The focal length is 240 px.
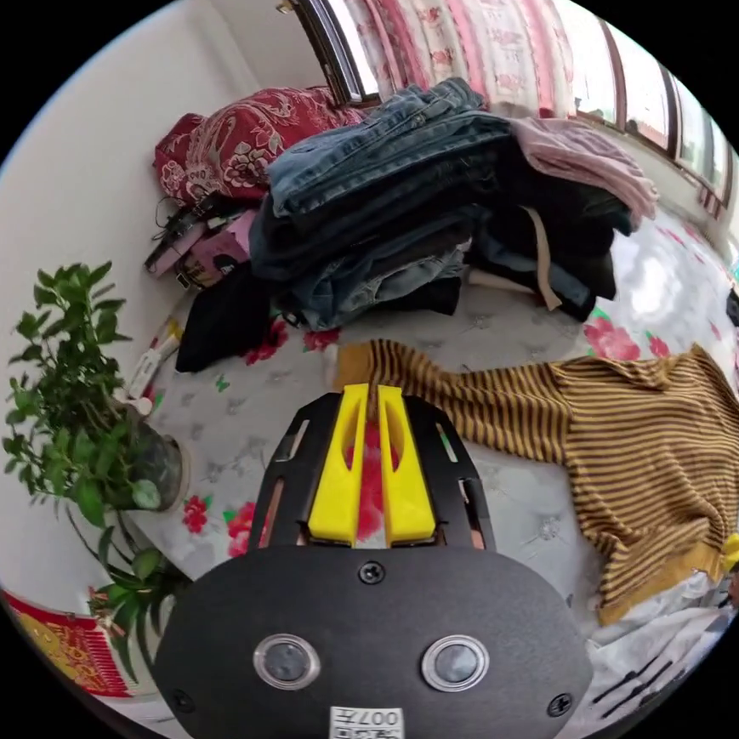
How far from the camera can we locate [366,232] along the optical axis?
0.348 meters

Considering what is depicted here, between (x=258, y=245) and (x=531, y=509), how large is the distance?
0.622 meters

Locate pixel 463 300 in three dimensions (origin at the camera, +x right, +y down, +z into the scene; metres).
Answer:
(0.216, -0.163, 0.519)

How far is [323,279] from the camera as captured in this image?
407 millimetres

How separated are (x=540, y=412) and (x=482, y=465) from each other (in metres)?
0.132

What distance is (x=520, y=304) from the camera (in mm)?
481

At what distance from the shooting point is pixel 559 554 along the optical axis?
9.06 inches

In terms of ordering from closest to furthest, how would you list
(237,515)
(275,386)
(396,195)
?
(396,195) → (237,515) → (275,386)

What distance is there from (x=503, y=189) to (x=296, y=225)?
13.20 inches

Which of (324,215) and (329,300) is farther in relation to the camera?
(329,300)

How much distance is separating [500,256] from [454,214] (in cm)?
13.1

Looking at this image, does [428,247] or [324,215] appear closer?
[324,215]

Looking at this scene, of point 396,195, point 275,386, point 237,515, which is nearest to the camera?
point 396,195

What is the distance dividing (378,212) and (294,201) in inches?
4.78

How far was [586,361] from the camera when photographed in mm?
348

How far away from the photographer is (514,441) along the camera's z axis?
332 millimetres

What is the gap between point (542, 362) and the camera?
402mm

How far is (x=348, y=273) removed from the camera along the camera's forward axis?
16.13 inches

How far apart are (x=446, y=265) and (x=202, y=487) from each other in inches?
27.78

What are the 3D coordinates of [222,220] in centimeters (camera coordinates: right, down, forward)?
(-49.3, -50.6, 63.0)

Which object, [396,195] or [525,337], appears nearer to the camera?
[396,195]

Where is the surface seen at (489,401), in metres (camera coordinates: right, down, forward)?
(0.198, 0.051, 0.362)

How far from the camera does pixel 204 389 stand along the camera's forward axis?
576 mm
